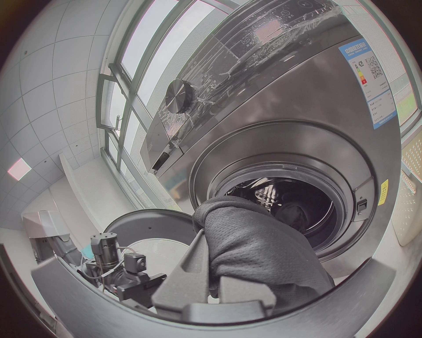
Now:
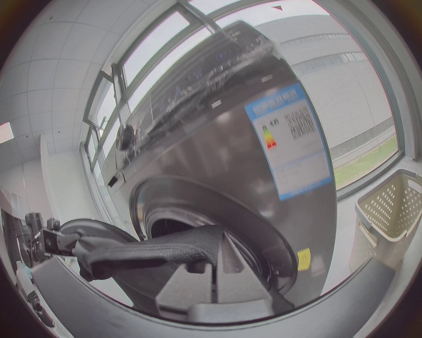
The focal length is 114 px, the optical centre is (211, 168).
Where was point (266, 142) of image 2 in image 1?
[360, 78]
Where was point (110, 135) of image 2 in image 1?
[129, 131]
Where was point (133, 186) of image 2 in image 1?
[195, 153]
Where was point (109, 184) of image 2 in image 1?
[154, 167]
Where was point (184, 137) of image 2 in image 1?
[285, 72]
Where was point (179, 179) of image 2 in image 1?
[278, 123]
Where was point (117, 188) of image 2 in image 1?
[169, 166]
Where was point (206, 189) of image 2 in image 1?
[314, 127]
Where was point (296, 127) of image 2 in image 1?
moved
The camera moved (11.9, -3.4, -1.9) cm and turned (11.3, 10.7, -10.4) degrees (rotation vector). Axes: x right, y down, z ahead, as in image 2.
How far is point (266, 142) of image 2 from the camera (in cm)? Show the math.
Same point in image 1: (360, 78)
Lens distortion: too large to triangulate
Depth ≈ 11.0 cm
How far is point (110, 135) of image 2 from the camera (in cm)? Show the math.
Same point in image 1: (129, 131)
Lens distortion: too large to triangulate
Depth ≈ 162.3 cm
